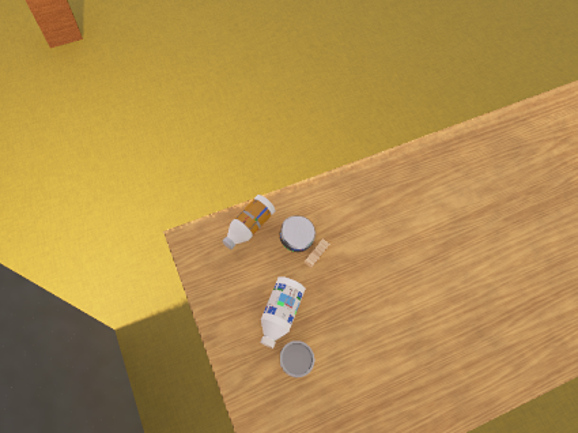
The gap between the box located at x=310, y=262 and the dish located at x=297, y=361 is 0.173 m.
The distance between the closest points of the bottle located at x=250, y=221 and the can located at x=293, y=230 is 0.033 m.
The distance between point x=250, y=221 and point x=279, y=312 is 0.219 m.
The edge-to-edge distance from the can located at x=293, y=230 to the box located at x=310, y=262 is 0.011 m.
